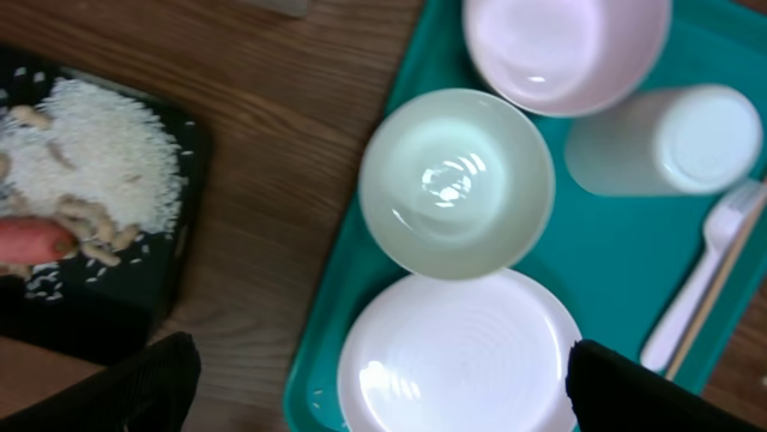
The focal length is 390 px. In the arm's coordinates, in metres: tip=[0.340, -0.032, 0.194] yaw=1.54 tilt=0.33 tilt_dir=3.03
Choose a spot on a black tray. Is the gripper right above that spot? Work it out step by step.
Black tray: pixel (97, 324)
Spot straight below the gripper: (376, 241)
Error right in the picture ≈ -0.212 m
Error up in the picture ≈ -0.076 m
Picture right, in the arm's axes = (cos(yaw), sin(yaw)) = (cos(1.54), sin(1.54)) = (0.031, 1.000)
Picture up, in the arm's axes = (-sin(yaw), cos(yaw)) = (-1.000, 0.031)
Move = error right × picture right + error up × picture up = -0.212 × (0.031, 1.000) + (-0.076) × (-1.000, 0.031) = (0.069, -0.214) m
Goal = tip + move = (0.340, -0.032) + (0.069, -0.214) = (0.409, -0.246) m
Length of the move = √(0.069² + (-0.214)²) = 0.225 m
Lined up (within 0.02 m)? 0.225 ≥ 0.02, so no
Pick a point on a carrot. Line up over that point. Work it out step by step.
Carrot: pixel (38, 241)
Spot straight below the gripper: (376, 241)
Error right in the picture ≈ -0.222 m
Error up in the picture ≈ -0.006 m
Picture right, in the arm's axes = (cos(yaw), sin(yaw)) = (cos(1.54), sin(1.54)) = (0.031, 1.000)
Picture up, in the arm's axes = (-sin(yaw), cos(yaw)) = (-1.000, 0.031)
Move = error right × picture right + error up × picture up = -0.222 × (0.031, 1.000) + (-0.006) × (-1.000, 0.031) = (-0.001, -0.222) m
Goal = tip + move = (0.340, -0.032) + (-0.001, -0.222) = (0.339, -0.254) m
Length of the move = √((-0.001)² + (-0.222)²) = 0.222 m
Lined up before the move (within 0.02 m)? 0.222 ≥ 0.02, so no
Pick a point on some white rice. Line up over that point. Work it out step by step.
White rice: pixel (115, 144)
Spot straight below the gripper: (376, 241)
Error right in the picture ≈ -0.184 m
Error up in the picture ≈ 0.059 m
Picture right, in the arm's axes = (cos(yaw), sin(yaw)) = (cos(1.54), sin(1.54)) = (0.031, 1.000)
Picture up, in the arm's axes = (-sin(yaw), cos(yaw)) = (-1.000, 0.031)
Move = error right × picture right + error up × picture up = -0.184 × (0.031, 1.000) + 0.059 × (-1.000, 0.031) = (-0.065, -0.182) m
Goal = tip + move = (0.340, -0.032) + (-0.065, -0.182) = (0.275, -0.214) m
Length of the move = √((-0.065)² + (-0.182)²) = 0.193 m
Lined up before the move (within 0.02 m)? 0.193 ≥ 0.02, so no
